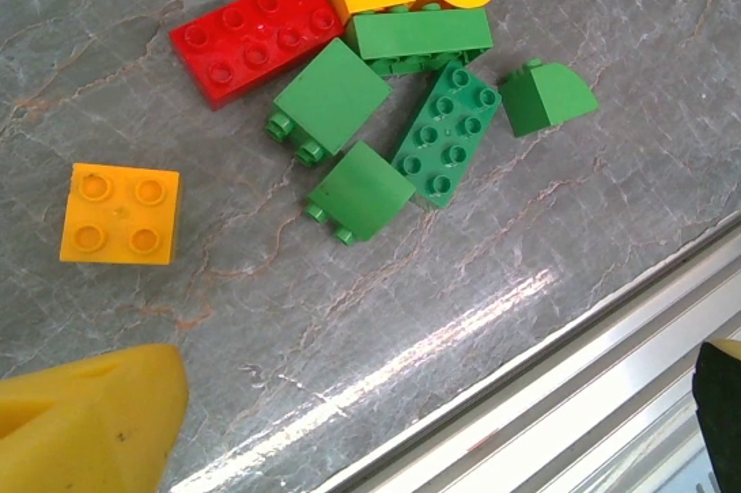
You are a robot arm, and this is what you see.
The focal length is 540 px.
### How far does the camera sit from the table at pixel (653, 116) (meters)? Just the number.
0.319

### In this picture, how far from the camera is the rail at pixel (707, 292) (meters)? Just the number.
0.319

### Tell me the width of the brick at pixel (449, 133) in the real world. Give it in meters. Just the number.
0.032

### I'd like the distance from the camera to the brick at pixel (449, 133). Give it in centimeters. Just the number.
24.3

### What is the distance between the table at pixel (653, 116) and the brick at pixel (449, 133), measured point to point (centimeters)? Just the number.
14.7

